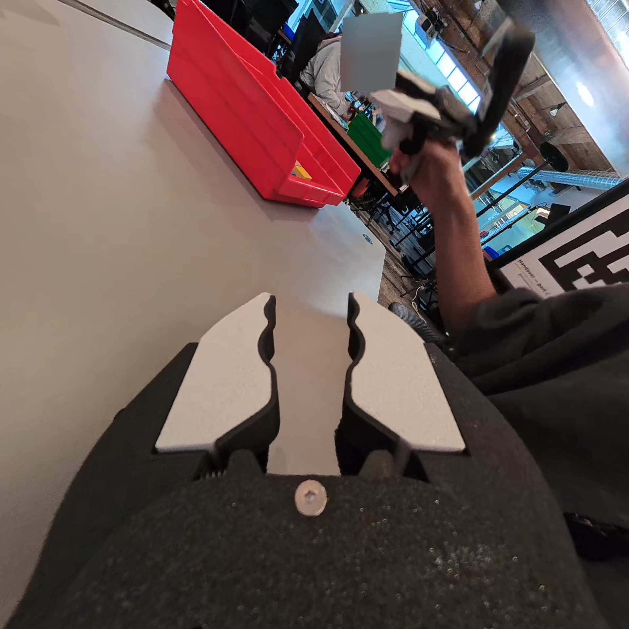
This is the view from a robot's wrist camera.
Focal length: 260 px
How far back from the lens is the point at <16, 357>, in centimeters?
Estimated at 12.3 centimeters.

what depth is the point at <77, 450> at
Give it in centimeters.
It's roughly 11.9 centimeters from the lens.

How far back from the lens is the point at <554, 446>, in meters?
I'd say 0.250 meters.

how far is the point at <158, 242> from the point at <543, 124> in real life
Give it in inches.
Around 291.9 inches, point to point.

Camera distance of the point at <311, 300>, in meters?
About 0.320 meters from the camera.

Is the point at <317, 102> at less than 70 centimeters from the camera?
No

